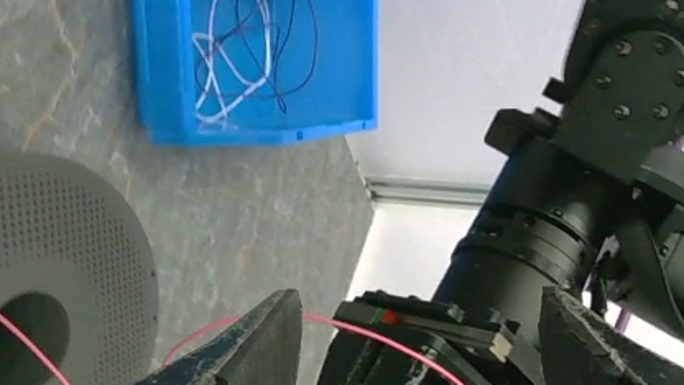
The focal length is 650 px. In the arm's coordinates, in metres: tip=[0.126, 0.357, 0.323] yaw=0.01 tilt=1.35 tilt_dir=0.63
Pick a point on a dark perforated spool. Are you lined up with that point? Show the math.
Dark perforated spool: at (30, 227)
Going straight down, the gripper lands: left of the image
Error right in the image ≈ 0.118 m
Error up in the image ≈ -0.030 m
Image right, in the arm's axes = (cos(yaw), sin(yaw)) = (cos(0.01), sin(0.01)) = (1.000, 0.010)
Image up, in the arm's axes = (-sin(yaw), cos(yaw)) = (-0.010, 1.000)
Move = error right × image right + error up × image up = 0.118 × (1.000, 0.010) + (-0.030) × (-0.010, 1.000) = (0.118, -0.029) m
Target = tip + move = (0.126, 0.357) + (0.118, -0.029) = (0.244, 0.328) m
Distance to move = √(0.118² + (-0.029)²) = 0.122 m
Lined up (within 0.02 m)? 0.122 ≥ 0.02, so no
